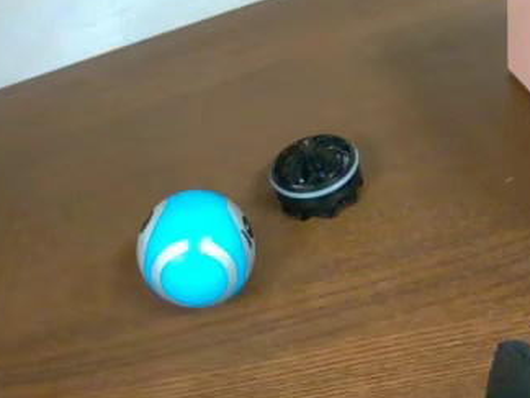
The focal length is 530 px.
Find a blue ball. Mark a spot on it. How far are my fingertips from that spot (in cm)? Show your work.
Where the fingertips would meet: at (236, 372), depth: about 9.5 cm
Blue ball: at (195, 249), depth: about 25.0 cm
Forward = object depth - fingertip depth = 25.0 - 9.5 = 15.5 cm
Right of the fingertips: about -2.1 cm
Down from the fingertips: about -0.3 cm
Total distance = sqrt(forward^2 + right^2 + down^2) = sqrt(15.5^2 + (-2.1)^2 + (-0.3)^2) = 15.6 cm
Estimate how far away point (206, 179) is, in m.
0.369
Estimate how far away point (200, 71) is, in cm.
49.6
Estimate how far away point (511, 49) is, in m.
0.339
